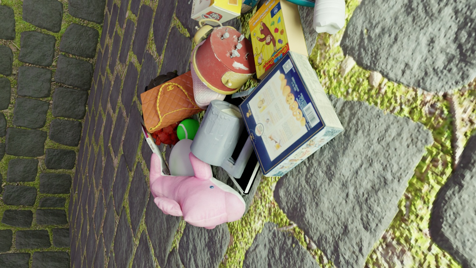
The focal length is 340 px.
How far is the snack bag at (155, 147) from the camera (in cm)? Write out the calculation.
Endpoints: (141, 123), (168, 175)
True size: about 16.2 cm
Size in pixels = sqrt((168 - 141)^2 + (175 - 123)^2) = 59 px
Distance = focal length * true size / size in pixels = 340 * 16.2 / 59 = 93.4 cm
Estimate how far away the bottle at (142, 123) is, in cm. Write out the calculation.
Endpoints: (146, 85), (153, 140)
True size: about 18.5 cm
Size in pixels = sqrt((153 - 146)^2 + (140 - 85)^2) = 55 px
Distance = focal length * true size / size in pixels = 340 * 18.5 / 55 = 114.4 cm
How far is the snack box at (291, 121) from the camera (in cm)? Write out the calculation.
Endpoints: (267, 73), (310, 155)
True size: about 14.6 cm
Size in pixels = sqrt((310 - 267)^2 + (155 - 73)^2) = 93 px
Distance = focal length * true size / size in pixels = 340 * 14.6 / 93 = 53.4 cm
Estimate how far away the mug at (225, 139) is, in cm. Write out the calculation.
Endpoints: (237, 107), (210, 165)
True size: about 12.2 cm
Size in pixels = sqrt((237 - 210)^2 + (165 - 107)^2) = 64 px
Distance = focal length * true size / size in pixels = 340 * 12.2 / 64 = 64.8 cm
